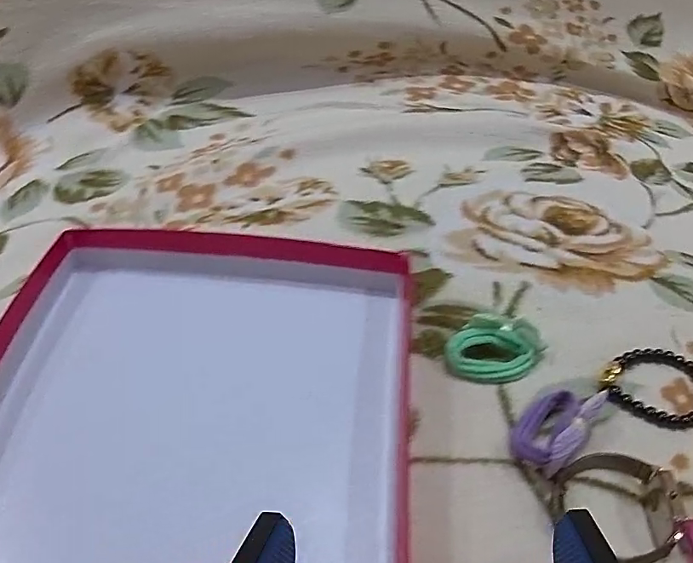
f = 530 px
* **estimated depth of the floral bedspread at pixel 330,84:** 498mm
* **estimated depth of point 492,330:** 268mm
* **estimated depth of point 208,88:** 473mm
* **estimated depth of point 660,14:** 501mm
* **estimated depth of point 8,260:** 339mm
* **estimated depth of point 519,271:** 317mm
